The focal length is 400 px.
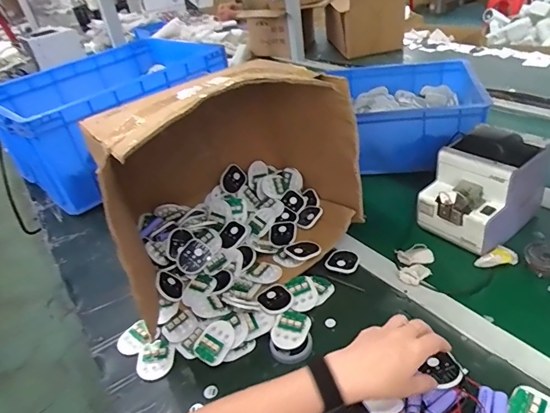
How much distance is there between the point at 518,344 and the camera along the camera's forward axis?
1.644 feet

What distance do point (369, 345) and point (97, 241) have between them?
63.7 cm

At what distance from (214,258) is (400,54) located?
1.308 m

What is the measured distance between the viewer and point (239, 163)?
800 mm

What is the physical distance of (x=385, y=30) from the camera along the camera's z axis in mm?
1569

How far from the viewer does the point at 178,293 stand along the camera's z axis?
25.85 inches

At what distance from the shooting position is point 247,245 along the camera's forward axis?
2.298 feet

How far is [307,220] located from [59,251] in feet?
1.696

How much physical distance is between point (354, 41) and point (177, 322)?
4.346 feet

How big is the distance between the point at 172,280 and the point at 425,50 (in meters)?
1.385

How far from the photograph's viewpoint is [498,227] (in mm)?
615

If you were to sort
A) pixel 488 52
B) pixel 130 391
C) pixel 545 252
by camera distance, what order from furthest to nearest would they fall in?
pixel 488 52, pixel 545 252, pixel 130 391

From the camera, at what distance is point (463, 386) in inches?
18.00

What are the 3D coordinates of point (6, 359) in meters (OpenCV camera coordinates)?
(-1.087, 0.620, 1.634)

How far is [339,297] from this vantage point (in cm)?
60.9

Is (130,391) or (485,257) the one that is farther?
(485,257)

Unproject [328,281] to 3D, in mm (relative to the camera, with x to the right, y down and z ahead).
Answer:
(83, 117, 632)

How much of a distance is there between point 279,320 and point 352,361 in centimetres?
18.9

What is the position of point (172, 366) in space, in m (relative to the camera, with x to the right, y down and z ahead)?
(-0.140, 0.220, 0.554)

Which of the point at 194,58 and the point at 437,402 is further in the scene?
the point at 194,58

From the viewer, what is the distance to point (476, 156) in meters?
0.628

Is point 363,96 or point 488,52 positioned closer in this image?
point 363,96

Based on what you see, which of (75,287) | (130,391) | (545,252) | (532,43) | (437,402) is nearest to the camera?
(437,402)
